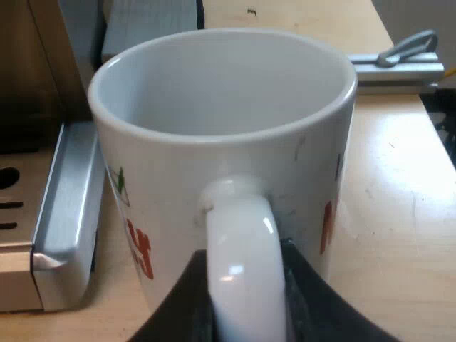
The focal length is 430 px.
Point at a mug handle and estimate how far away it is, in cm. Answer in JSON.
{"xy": [246, 279], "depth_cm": 8.7}
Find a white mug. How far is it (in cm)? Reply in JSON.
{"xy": [224, 124], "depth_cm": 18.2}
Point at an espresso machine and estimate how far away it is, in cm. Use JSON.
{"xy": [51, 38], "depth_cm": 28.3}
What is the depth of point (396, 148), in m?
0.40
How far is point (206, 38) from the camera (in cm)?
16.1
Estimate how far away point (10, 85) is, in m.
0.30
